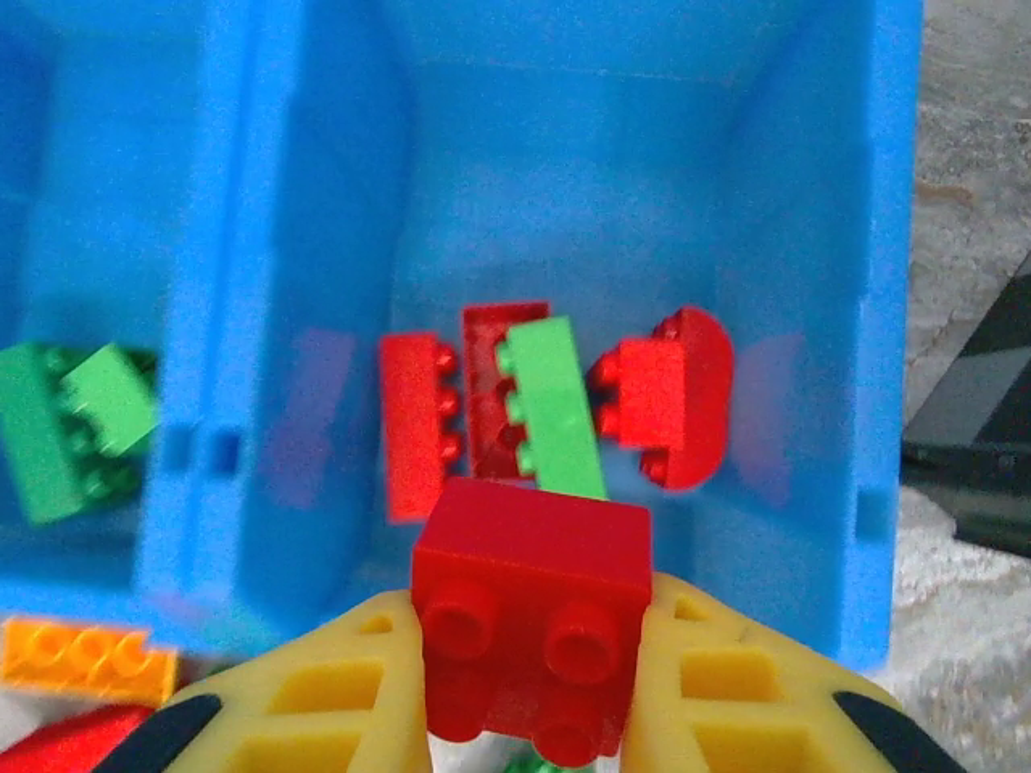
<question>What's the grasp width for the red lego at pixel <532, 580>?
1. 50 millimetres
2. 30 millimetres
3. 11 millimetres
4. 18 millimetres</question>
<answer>2</answer>
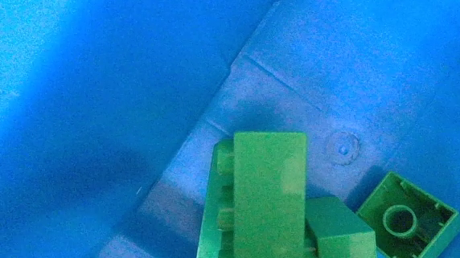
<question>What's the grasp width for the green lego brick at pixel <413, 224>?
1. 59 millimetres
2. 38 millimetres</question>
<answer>2</answer>
